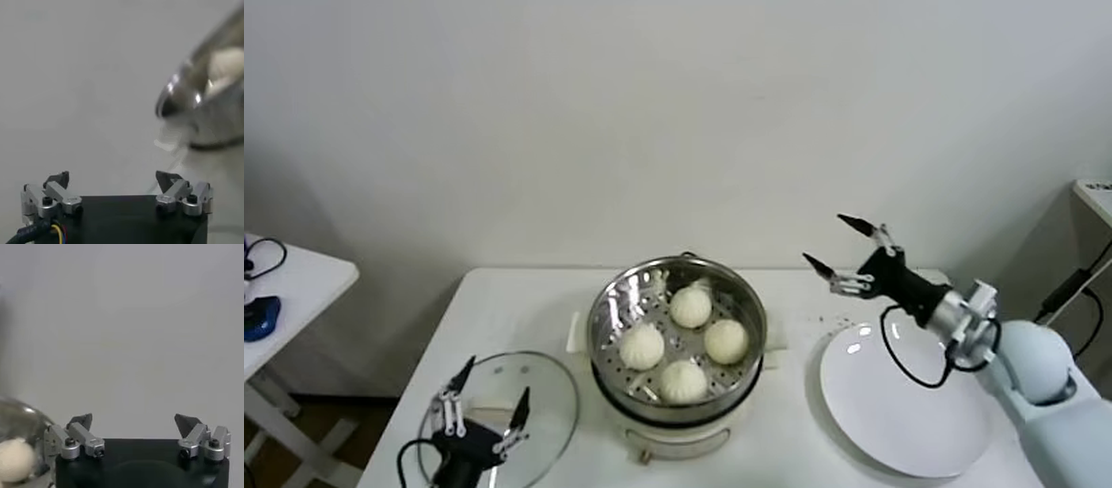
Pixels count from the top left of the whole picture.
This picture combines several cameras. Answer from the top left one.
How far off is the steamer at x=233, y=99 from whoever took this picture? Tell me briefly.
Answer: Estimated at 24.7 cm.
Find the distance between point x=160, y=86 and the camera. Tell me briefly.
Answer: About 67.3 cm from the camera.
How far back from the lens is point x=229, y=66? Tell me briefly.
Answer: Roughly 40.4 cm from the viewpoint.
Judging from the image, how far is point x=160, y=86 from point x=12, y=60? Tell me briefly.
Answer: About 43.4 cm apart.
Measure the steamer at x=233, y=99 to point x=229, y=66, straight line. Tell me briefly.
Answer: Around 18.7 cm, point to point.
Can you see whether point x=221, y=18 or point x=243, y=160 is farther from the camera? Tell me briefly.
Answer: Point x=221, y=18, by depth.
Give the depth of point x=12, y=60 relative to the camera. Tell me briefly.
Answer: Roughly 58.0 cm.
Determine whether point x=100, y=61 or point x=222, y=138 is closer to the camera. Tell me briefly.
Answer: Should be point x=222, y=138.
